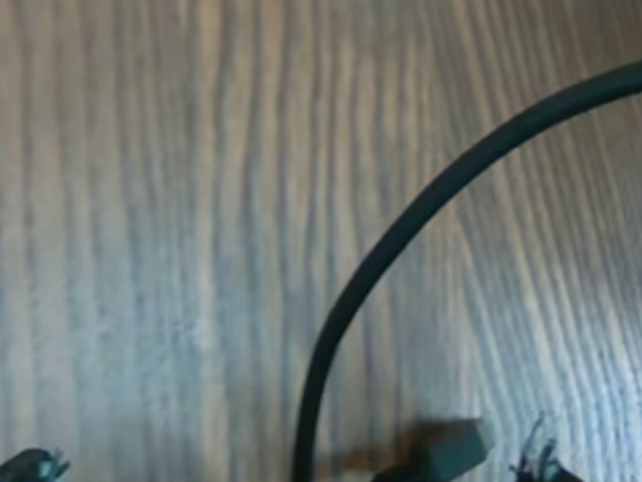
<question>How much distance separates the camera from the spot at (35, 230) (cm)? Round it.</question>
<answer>18 cm.</answer>
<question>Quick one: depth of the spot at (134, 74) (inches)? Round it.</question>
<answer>8 in.</answer>
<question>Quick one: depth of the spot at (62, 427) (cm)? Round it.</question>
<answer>17 cm.</answer>
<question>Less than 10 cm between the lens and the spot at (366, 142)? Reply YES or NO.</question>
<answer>NO.</answer>
